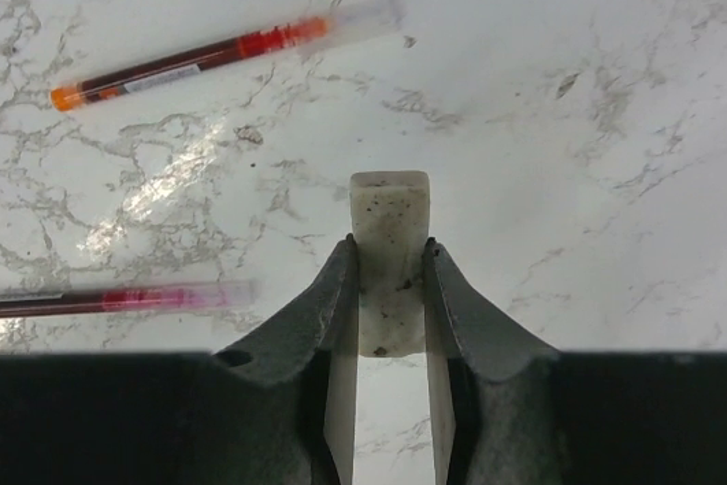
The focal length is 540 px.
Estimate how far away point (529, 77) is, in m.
0.25
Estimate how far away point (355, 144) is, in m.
0.25
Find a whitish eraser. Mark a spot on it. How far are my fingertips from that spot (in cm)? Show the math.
Where the fingertips would meet: pixel (393, 255), depth: about 14.9 cm
Whitish eraser: pixel (389, 200), depth: about 13.6 cm
Forward = object depth - fingertip depth = 13.6 - 14.9 = -1.3 cm
Right of the fingertips: about -0.1 cm
Down from the fingertips: about -1.6 cm
Distance = sqrt(forward^2 + right^2 + down^2) = sqrt((-1.3)^2 + (-0.1)^2 + (-1.6)^2) = 2.1 cm
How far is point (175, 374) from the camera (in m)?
0.04
